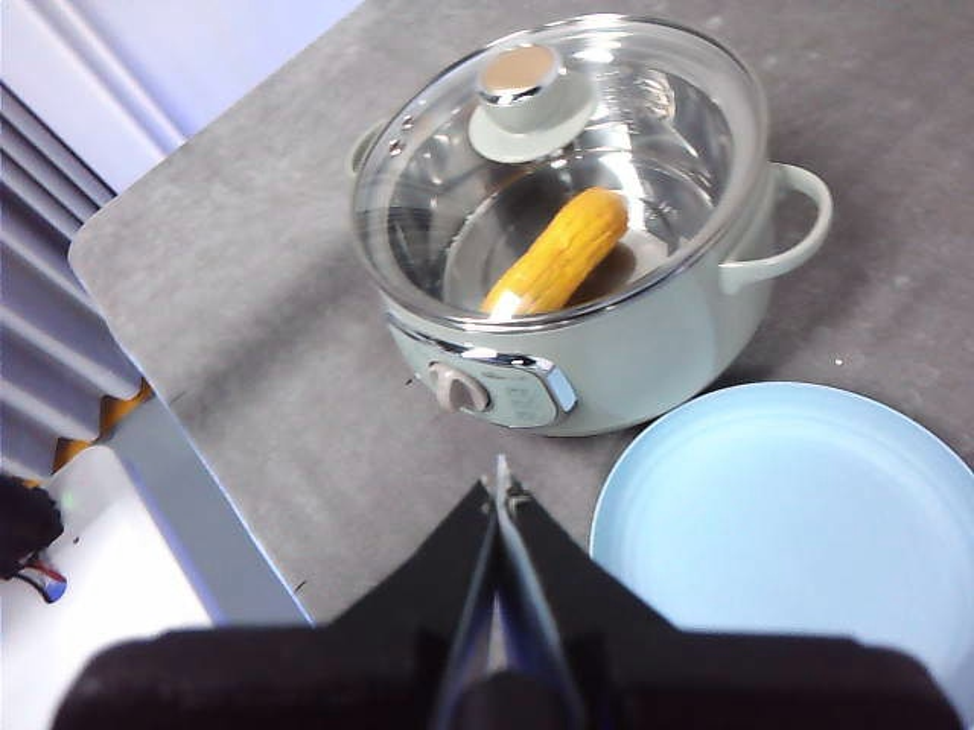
(1) How far is the plate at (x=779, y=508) in front of your fingers, counting only the direction they point in inches? Digits only.
Solution: 8.2
(2) In this picture, how far from the camera is the corn in inches? Digits only.
Solution: 16.3
(3) Where is the corn left-right relative to the gripper fingers, and how far in inches? Digits only. Positive means right.
Solution: 2.0
(4) Alignment to the plate, two components please: lateral and vertical. (in inches) Digits only. Count right and down as positive.
Solution: [6.1, 5.5]
